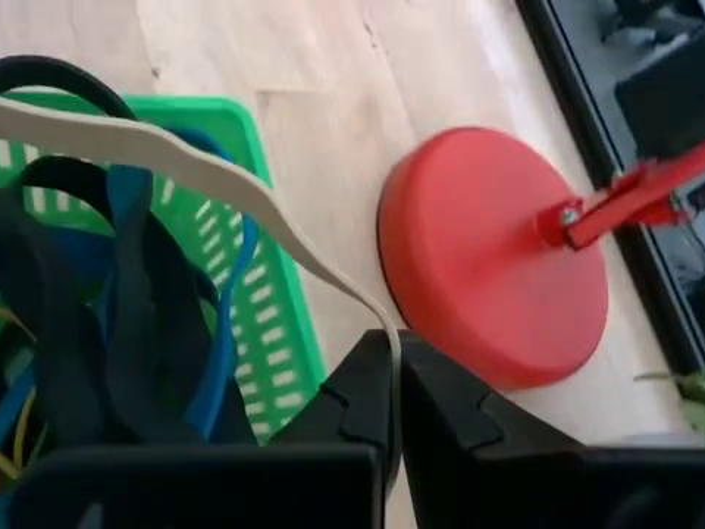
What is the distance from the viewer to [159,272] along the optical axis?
0.152m

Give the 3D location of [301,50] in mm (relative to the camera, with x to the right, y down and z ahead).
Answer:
(-27, -115, 253)

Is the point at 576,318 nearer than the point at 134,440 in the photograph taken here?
No

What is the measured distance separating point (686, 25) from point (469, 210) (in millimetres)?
3144

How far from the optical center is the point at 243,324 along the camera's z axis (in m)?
0.165

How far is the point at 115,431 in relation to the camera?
0.383 ft

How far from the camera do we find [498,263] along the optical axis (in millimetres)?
238

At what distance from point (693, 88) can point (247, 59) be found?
2.469 meters

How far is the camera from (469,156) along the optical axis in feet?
0.827

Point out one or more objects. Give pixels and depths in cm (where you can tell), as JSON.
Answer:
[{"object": "green bin", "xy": [266, 318], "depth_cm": 15.4}, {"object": "tan rubber band", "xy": [134, 140]}]

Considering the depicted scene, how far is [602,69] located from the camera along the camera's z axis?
2.336m

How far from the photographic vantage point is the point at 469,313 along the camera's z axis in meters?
0.220

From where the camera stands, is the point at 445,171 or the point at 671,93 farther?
the point at 671,93

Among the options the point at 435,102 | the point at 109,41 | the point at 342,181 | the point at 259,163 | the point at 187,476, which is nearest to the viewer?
the point at 187,476

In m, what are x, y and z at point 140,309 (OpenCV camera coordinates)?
(-0.060, 0.013, 0.131)

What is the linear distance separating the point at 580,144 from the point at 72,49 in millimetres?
334

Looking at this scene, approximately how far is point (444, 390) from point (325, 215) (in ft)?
0.534

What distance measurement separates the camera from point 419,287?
0.724 ft
